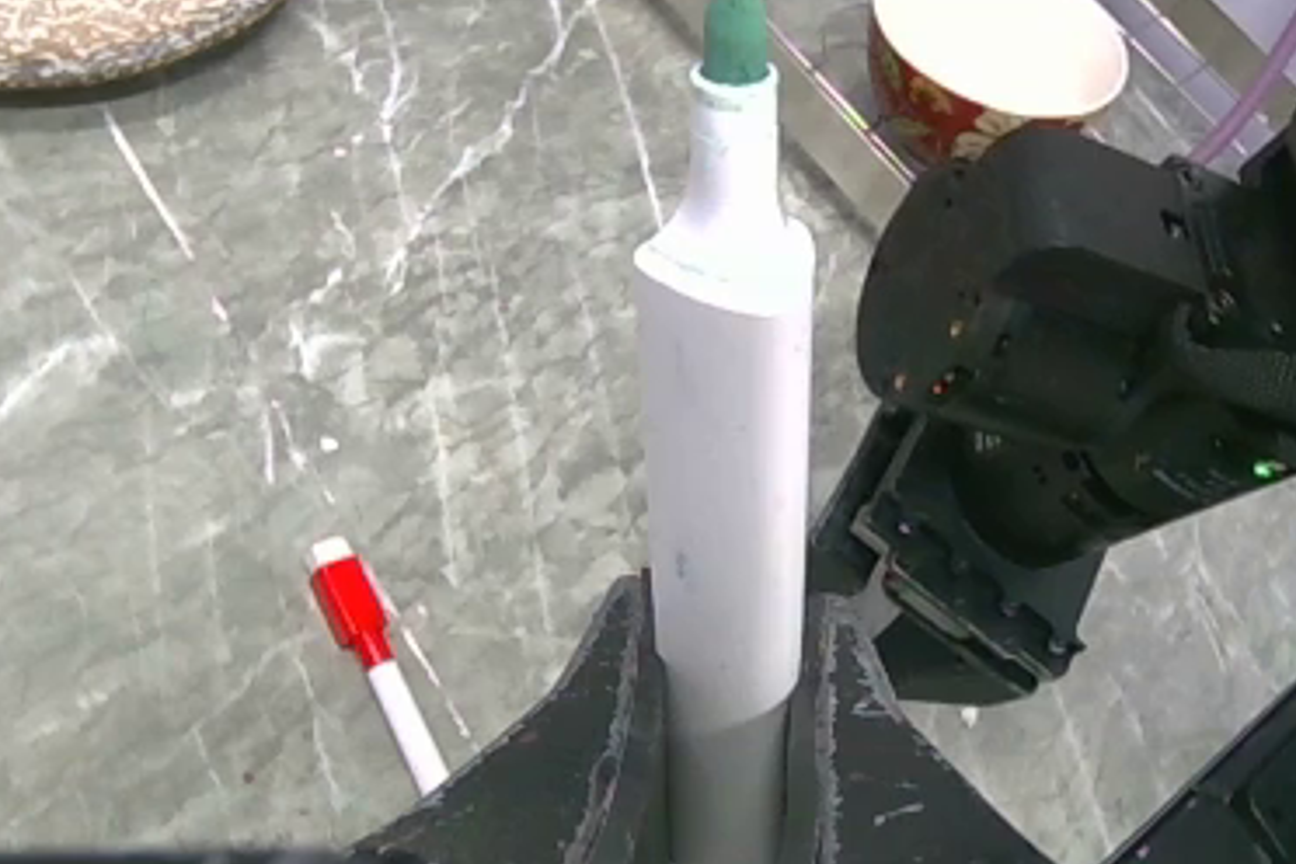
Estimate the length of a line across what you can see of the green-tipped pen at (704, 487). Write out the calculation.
Physical span ≈ 1.2 cm
Edges: (649, 487), (806, 487)
Apparent span = 806 − 649 = 157 px
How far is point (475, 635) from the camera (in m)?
0.422
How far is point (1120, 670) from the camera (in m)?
0.556
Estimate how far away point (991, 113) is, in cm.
55.3
